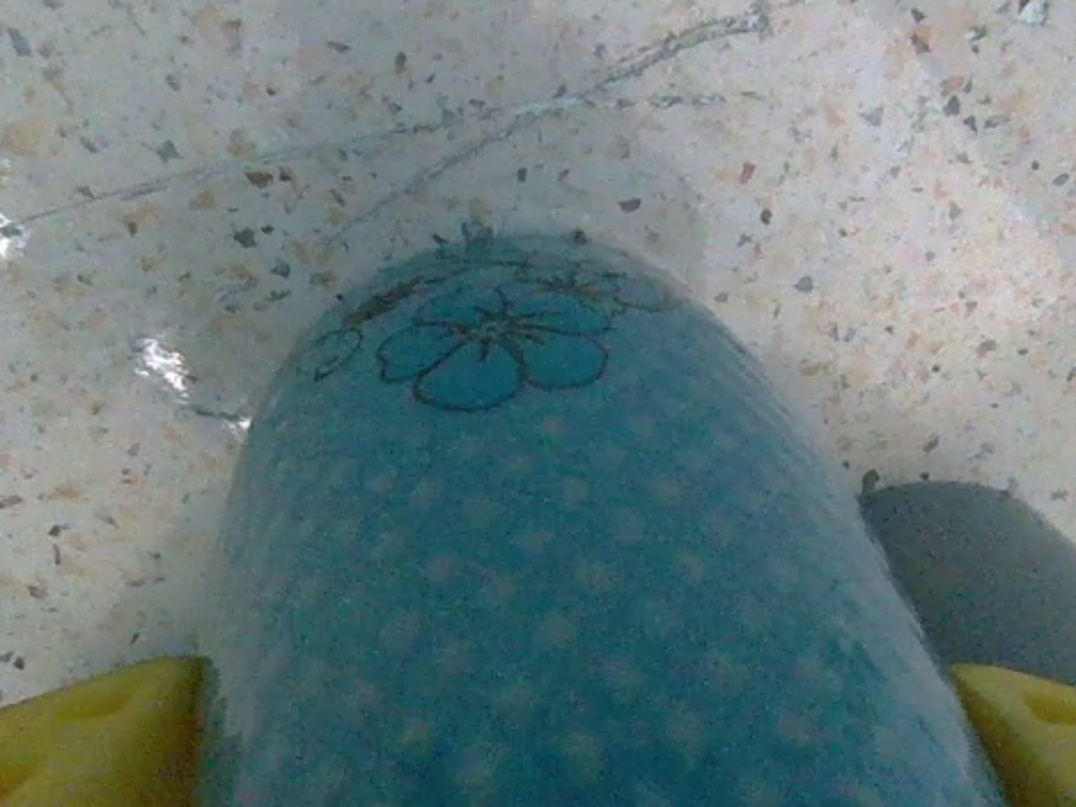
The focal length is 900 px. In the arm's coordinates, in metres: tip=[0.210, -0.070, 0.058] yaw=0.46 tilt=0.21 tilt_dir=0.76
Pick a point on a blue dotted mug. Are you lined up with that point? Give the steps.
Blue dotted mug: at (563, 615)
Going straight down, the gripper lands at: (510, 474)
Error right in the image ≈ -0.005 m (measured parallel to the ground, though from here the point appears right of the landing spot)
Error up in the image ≈ 0.029 m (measured parallel to the ground, though from here the point appears below the landing spot)
Image right, in the arm's axes = (cos(yaw), sin(yaw)) = (cos(0.46), sin(0.46)) = (0.896, 0.444)
Image up, in the arm's axes = (-sin(yaw), cos(yaw)) = (-0.444, 0.896)
Move = error right * image right + error up * image up = -0.005 * (0.896, 0.444) + 0.029 * (-0.444, 0.896) = (-0.017, 0.024) m
Target = tip + move = (0.210, -0.070) + (-0.017, 0.024) = (0.193, -0.046) m
Distance to move = sqrt((-0.017)^2 + 0.024^2) = 0.029 m
Lined up (within 0.02 m)? 0.029 >= 0.02, so no
